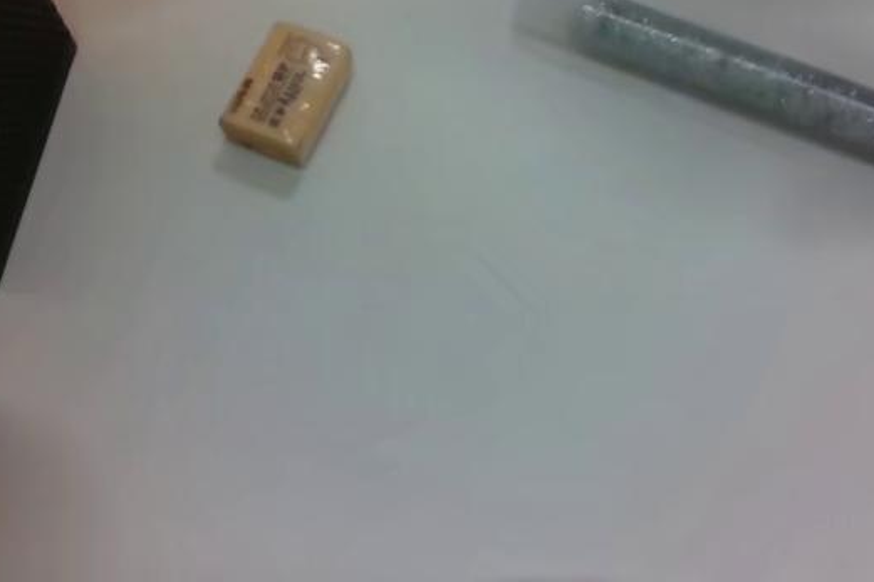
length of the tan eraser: 3.4 cm.
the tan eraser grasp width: 2.3 cm.
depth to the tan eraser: 25.3 cm.
